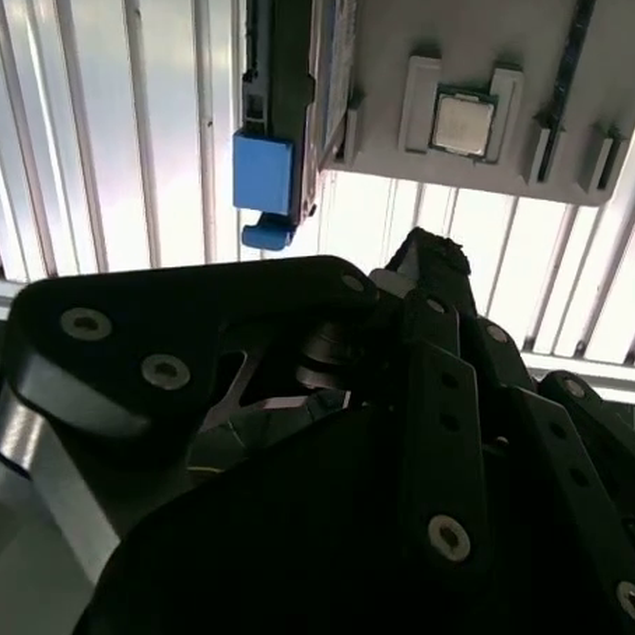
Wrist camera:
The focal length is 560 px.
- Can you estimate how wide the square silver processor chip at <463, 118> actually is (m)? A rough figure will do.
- The real width of the square silver processor chip at <463, 118> is roughly 0.03 m.
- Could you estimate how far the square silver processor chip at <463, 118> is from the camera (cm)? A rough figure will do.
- The square silver processor chip at <463, 118> has a depth from the camera of 32 cm.
